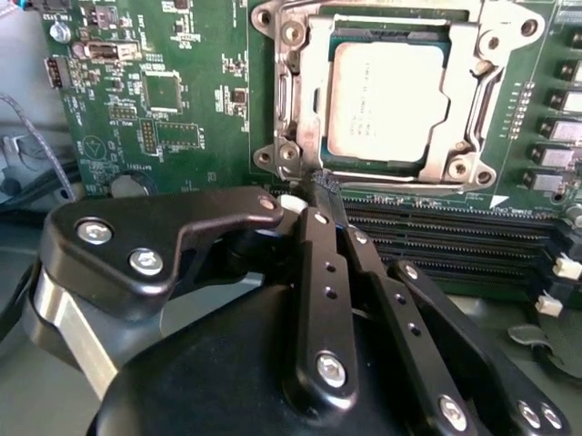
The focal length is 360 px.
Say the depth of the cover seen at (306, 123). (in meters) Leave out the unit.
0.144

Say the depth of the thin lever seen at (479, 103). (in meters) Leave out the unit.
0.131

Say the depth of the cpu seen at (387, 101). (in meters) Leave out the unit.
0.134

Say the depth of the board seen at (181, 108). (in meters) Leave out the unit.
0.157

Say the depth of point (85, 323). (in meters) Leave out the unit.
0.068

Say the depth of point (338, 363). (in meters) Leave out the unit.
0.066

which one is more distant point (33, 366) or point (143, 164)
point (143, 164)

